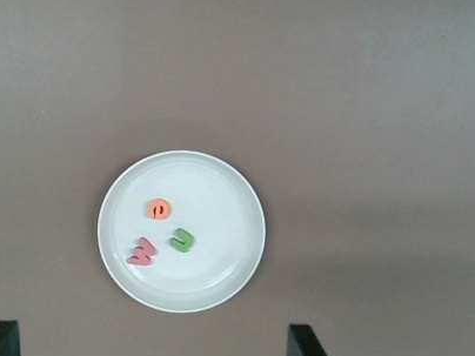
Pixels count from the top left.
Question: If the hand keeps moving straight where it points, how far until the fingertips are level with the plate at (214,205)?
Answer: Approx. 38.7 cm.

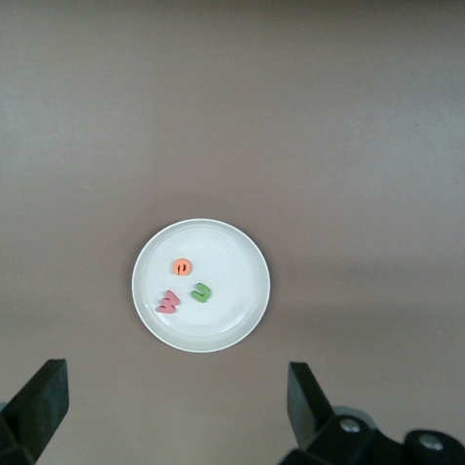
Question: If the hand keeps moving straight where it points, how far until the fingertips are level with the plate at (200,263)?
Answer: Approx. 38.7 cm.

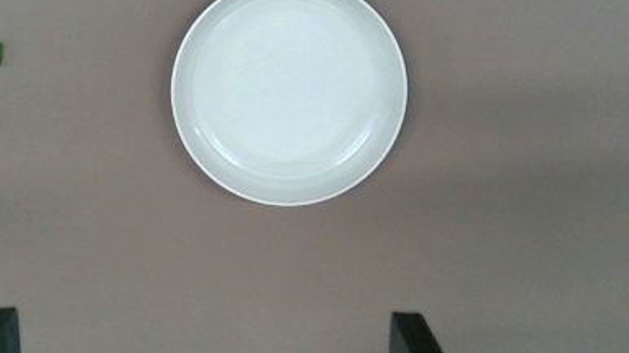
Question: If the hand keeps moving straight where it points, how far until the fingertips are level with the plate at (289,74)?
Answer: Approx. 38.8 cm.

